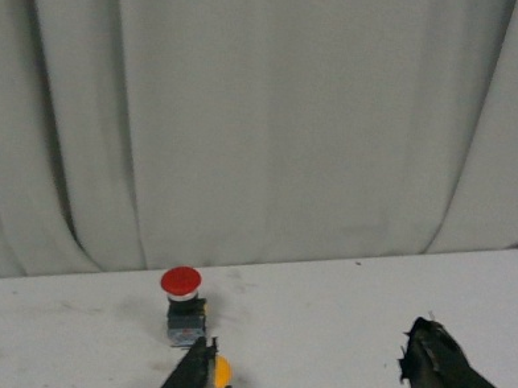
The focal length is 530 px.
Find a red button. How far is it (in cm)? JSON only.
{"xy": [180, 281], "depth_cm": 48.2}
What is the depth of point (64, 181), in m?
0.535
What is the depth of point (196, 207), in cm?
55.4
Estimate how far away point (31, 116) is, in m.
0.477
